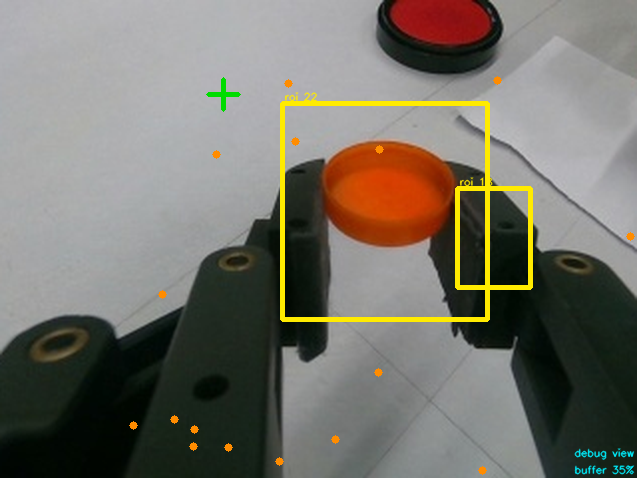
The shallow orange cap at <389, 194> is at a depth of 10.2 cm.
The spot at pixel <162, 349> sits 7.7 cm from the camera.
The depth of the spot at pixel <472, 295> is 8.6 cm.
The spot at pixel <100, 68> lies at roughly 22.9 cm from the camera.
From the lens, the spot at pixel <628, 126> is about 20.1 cm away.
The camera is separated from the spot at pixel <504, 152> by 19.4 cm.
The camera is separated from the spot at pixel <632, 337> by 5.8 cm.
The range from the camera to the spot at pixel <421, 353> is 14.5 cm.
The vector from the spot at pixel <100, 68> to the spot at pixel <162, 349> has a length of 20.4 cm.
